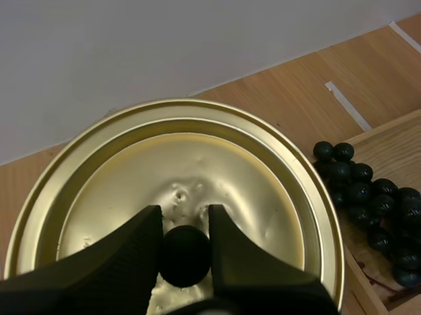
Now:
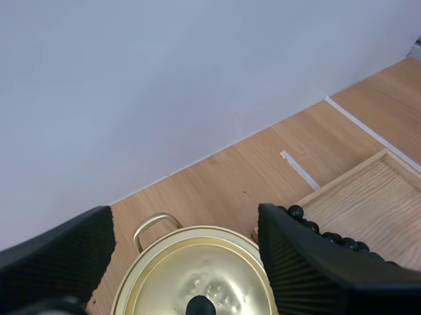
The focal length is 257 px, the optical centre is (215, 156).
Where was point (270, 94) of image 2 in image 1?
[329, 0]
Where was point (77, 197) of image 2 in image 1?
[77, 106]
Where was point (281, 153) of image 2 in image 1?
[327, 84]
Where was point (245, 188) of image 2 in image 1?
[278, 120]
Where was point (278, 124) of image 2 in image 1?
[326, 50]
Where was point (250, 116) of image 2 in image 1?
[296, 30]
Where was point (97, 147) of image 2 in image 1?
[100, 35]
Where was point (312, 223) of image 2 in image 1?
[363, 166]
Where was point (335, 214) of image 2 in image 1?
[388, 161]
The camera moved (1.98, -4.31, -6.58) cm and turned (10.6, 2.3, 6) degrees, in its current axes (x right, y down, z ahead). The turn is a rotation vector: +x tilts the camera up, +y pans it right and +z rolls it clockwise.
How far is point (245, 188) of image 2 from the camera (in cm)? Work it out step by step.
Match in image 1: (278, 120)
Lens distortion: small
With the camera's turn undone = (278, 120) rotated by (-10.6, -2.3, -6) degrees = (265, 162)
Parallax in y = 162 − 188 = -26 px
Pixels from centre = 162 − 156 = 6 px
Depth = (focal length × move down − pixels from centre × move ahead) ÷ parallax = (257 × (-4.31) − 6 × (-6.58)) ÷ (-26) = (-1107.67 − (-39.48)) ÷ (-26) = -1068.19 ÷ (-26) = 41.1 cm
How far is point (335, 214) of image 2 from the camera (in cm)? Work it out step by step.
Match in image 1: (388, 161)
Lens distortion: small
With the camera's turn undone = (388, 161) rotated by (-10.6, -2.3, -6) degrees = (378, 191)
Parallax in x = 378 − 335 = 43 px
Pixels from centre = 378 − 215 = 163 px
Depth = (focal length × move right − pixels from centre × move ahead) ÷ parallax = (257 × 1.98 − 163 × (-6.58)) ÷ 43 = (508.86 − (-1072.54)) ÷ 43 = 1581.4 ÷ 43 = 36.8 cm
